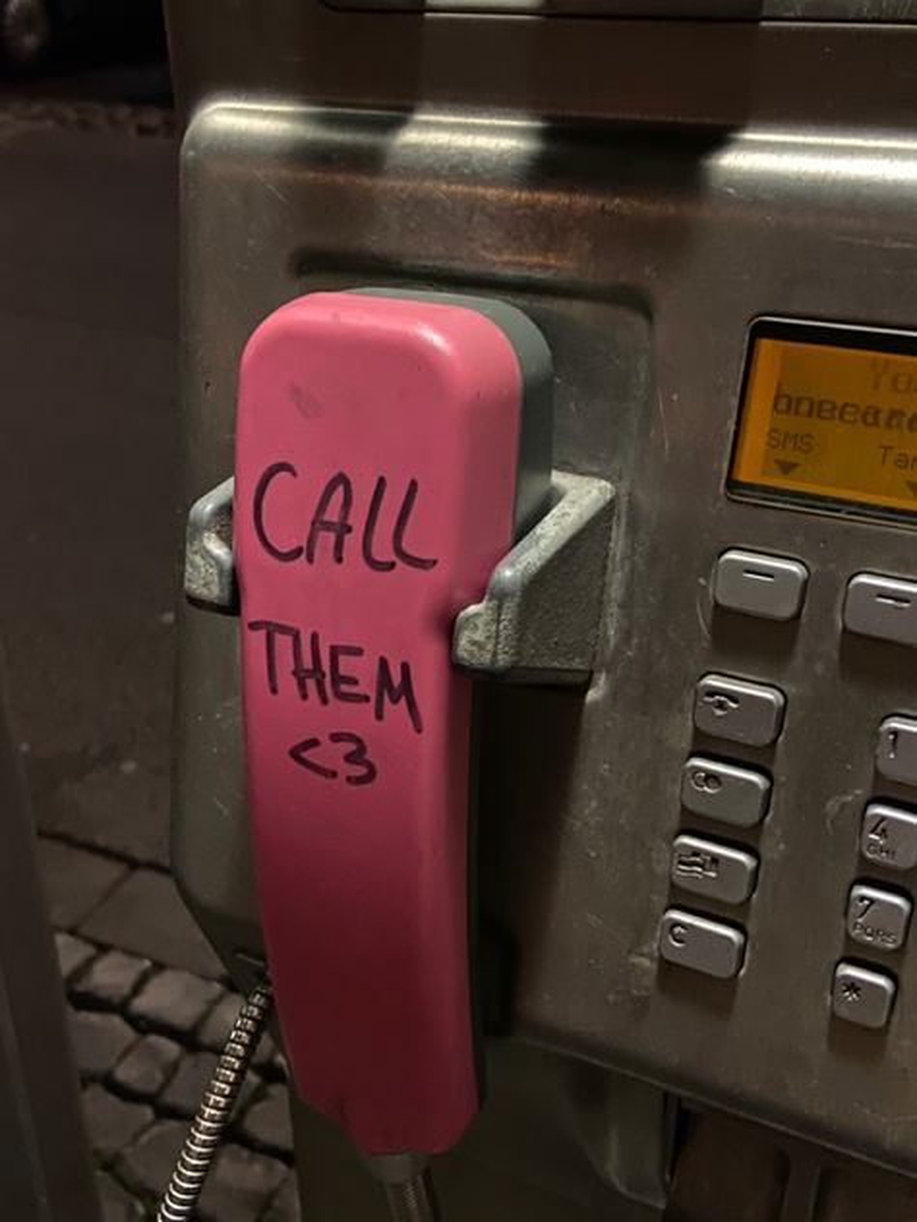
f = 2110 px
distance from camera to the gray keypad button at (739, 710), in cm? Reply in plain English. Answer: Relative to the camera, the gray keypad button at (739, 710) sits at a depth of 52.1cm.
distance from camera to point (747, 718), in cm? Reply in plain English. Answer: Relative to the camera, point (747, 718) sits at a depth of 52.0cm.
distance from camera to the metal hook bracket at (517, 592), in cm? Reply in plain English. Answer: Relative to the camera, the metal hook bracket at (517, 592) sits at a depth of 50.6cm.
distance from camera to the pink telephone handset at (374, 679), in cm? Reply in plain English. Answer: Relative to the camera, the pink telephone handset at (374, 679) sits at a depth of 51.7cm.
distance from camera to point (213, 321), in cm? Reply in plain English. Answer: Relative to the camera, point (213, 321) sits at a depth of 57.1cm.
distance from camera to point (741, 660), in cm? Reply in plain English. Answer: Relative to the camera, point (741, 660) sits at a depth of 52.0cm.
